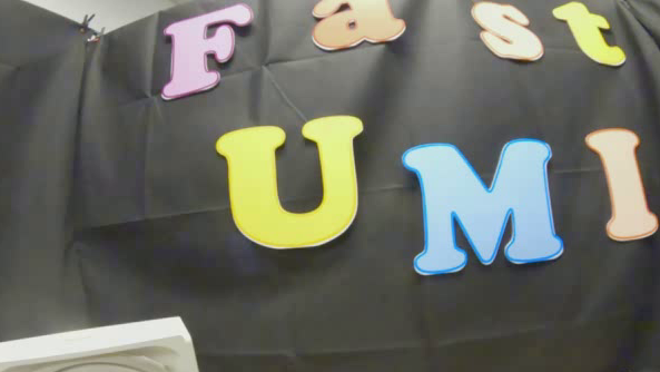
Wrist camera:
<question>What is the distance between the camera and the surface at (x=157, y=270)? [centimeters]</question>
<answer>81.8 centimeters.</answer>
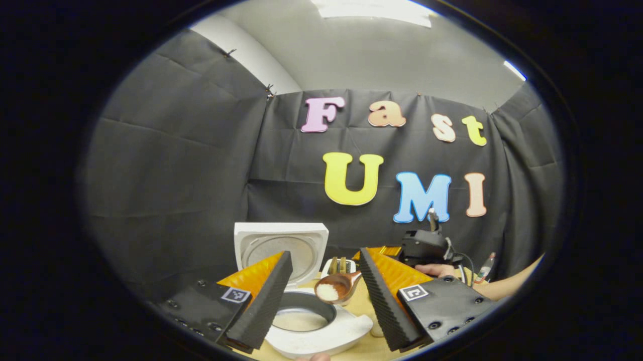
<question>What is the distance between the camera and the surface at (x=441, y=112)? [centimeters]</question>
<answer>81.3 centimeters.</answer>
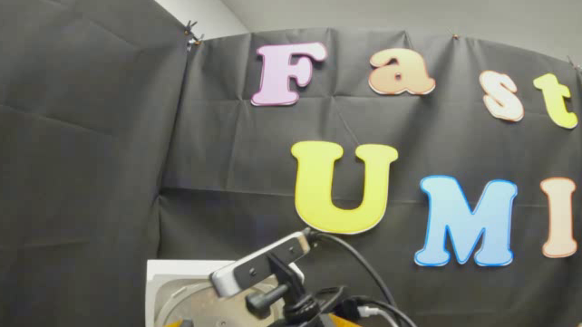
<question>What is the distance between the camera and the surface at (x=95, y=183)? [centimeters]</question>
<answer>73.5 centimeters.</answer>
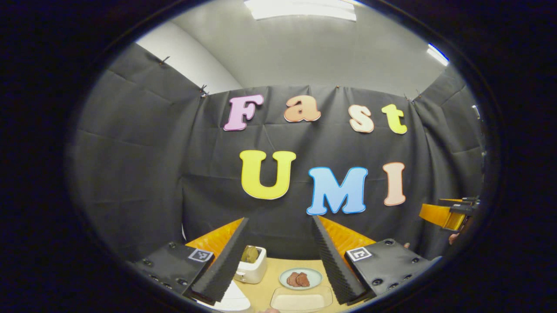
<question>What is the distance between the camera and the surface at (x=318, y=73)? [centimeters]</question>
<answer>193.9 centimeters.</answer>
